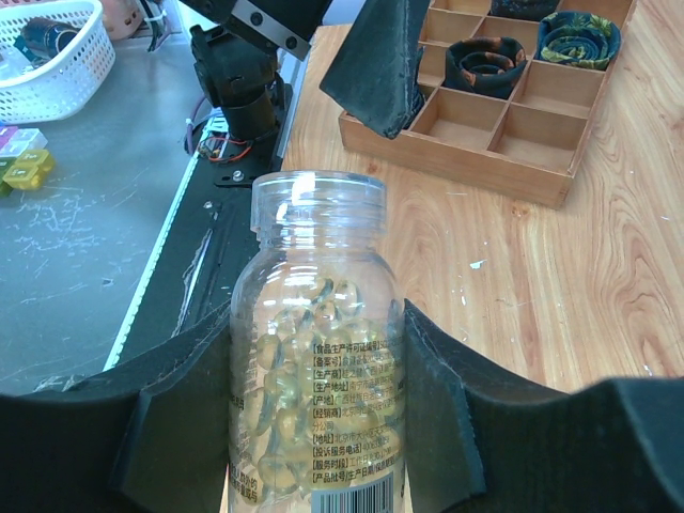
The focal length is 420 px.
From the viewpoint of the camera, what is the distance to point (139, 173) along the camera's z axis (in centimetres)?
54.9

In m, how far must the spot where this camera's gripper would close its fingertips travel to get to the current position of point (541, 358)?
0.275

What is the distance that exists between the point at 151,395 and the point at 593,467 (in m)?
0.063

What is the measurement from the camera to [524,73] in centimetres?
47.1

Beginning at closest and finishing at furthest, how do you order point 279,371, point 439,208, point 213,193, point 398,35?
point 279,371, point 398,35, point 439,208, point 213,193

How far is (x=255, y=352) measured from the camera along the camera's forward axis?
0.101 m

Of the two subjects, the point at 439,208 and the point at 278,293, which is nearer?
the point at 278,293

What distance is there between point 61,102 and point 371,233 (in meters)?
0.698

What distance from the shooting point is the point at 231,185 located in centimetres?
50.9

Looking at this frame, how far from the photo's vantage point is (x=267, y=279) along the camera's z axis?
0.104m

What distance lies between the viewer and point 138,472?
65mm

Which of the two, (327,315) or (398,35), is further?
(398,35)

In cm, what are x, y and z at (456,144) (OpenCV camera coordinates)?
(12.4, -11.4, 43.6)

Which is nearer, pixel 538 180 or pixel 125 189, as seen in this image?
pixel 538 180

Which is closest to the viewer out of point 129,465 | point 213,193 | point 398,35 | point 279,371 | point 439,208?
point 129,465

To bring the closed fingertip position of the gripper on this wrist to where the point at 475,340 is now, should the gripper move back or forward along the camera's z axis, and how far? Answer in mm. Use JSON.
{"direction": "forward", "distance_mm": 216}

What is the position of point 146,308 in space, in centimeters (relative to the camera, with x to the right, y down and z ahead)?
(-20.0, 5.7, 43.0)

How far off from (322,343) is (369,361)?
0.041ft

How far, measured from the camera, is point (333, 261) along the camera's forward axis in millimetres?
103

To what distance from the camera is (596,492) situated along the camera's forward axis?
0.039 meters

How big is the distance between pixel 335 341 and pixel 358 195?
0.121ft

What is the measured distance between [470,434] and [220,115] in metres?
0.609

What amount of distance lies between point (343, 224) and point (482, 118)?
1.460ft

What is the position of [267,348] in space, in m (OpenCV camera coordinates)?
(-0.017, 0.023, 0.099)

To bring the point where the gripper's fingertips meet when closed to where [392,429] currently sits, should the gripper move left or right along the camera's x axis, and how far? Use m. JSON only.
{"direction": "right", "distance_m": 0.020}

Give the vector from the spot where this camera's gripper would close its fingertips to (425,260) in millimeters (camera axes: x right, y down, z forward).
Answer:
(94, -13, 268)

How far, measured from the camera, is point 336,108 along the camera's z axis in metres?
0.572
